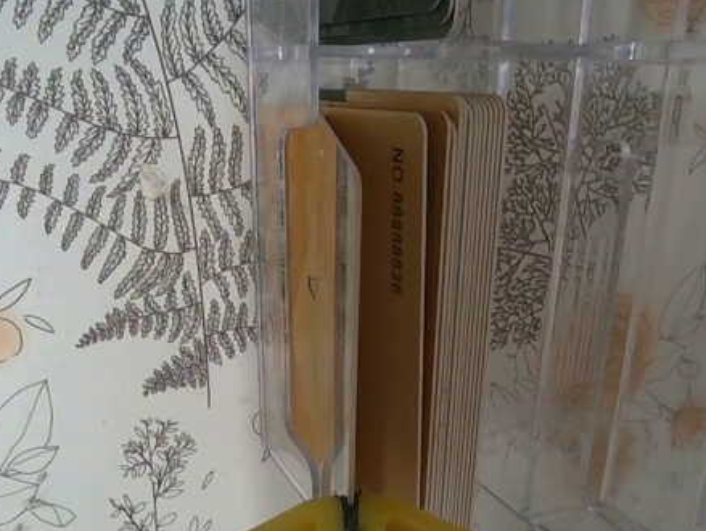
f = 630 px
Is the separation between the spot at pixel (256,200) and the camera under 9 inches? yes
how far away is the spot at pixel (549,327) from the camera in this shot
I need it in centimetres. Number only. 18.4
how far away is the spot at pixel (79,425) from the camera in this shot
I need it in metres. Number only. 0.145
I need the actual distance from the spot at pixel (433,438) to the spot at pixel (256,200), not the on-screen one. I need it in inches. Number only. 2.7
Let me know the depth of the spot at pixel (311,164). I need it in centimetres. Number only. 11.5
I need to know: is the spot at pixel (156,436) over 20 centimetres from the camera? no
